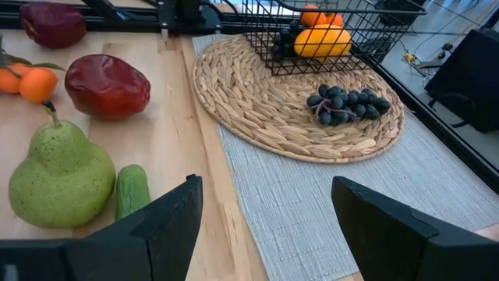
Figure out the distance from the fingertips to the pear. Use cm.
18.1cm

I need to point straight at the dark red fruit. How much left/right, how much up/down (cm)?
left 16.7cm and up 1.7cm

